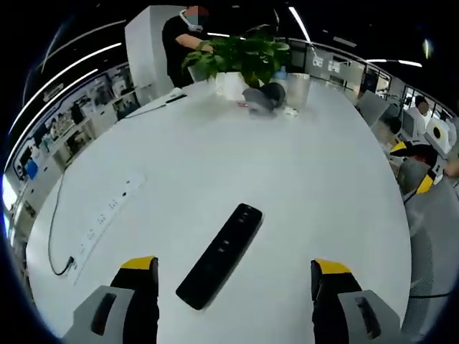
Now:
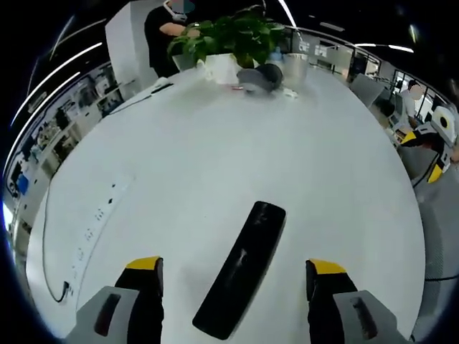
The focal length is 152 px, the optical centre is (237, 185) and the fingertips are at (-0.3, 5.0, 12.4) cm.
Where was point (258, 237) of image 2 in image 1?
[237, 232]
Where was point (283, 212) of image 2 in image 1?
[260, 214]
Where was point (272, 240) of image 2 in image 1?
[249, 235]
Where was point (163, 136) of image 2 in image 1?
[174, 145]
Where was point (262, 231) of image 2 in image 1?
[242, 227]
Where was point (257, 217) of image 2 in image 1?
[240, 216]
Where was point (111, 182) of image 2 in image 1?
[125, 179]
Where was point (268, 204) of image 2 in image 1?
[251, 207]
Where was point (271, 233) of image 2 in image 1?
[248, 230]
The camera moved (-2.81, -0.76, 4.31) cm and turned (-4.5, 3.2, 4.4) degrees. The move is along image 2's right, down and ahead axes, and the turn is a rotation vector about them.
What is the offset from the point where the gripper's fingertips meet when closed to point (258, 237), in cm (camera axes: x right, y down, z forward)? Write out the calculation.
Match in image 1: (237, 232)
Lens distortion: small
With the camera's turn undone = (237, 232) rotated by (4.5, -3.2, -4.4) degrees = (232, 219)
Disparity in x = 232 − 258 = -26 px
Pixels from centre = 232 − 237 = -5 px
Depth = (focal length × move right − pixels from centre × move ahead) ÷ disparity = (152 × (-2.81) − (-5) × 4.31) ÷ (-26) = (-427.12 − (-21.55)) ÷ (-26) = -405.57 ÷ (-26) = 15.6 cm
Right of the camera ≈ 2.2 cm
Down from the camera ≈ 5.6 cm
Offset = (right, down, depth) − fingertips = (2.2, 5.6, 15.6) − (-0.3, 5.0, 12.4) = (2.5, 0.6, 3.2) cm
Between the fingers? no
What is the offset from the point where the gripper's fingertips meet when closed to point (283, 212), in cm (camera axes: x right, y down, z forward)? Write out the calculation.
Match in image 1: (260, 214)
Lens distortion: small
With the camera's turn undone = (260, 214) rotated by (4.5, -3.2, -4.4) degrees = (253, 200)
Disparity in x = 253 − 283 = -30 px
Pixels from centre = 253 − 237 = 16 px
Depth = (focal length × move right − pixels from centre × move ahead) ÷ disparity = (152 × (-2.81) − 16 × 4.31) ÷ (-30) = (-427.12 − 68.96) ÷ (-30) = -496.08 ÷ (-30) = 16.5 cm
Right of the camera ≈ 5.2 cm
Down from the camera ≈ 3.1 cm
Offset = (right, down, depth) − fingertips = (5.2, 3.1, 16.5) − (-0.3, 5.0, 12.4) = (5.5, -1.9, 4.1) cm
Between the fingers? no
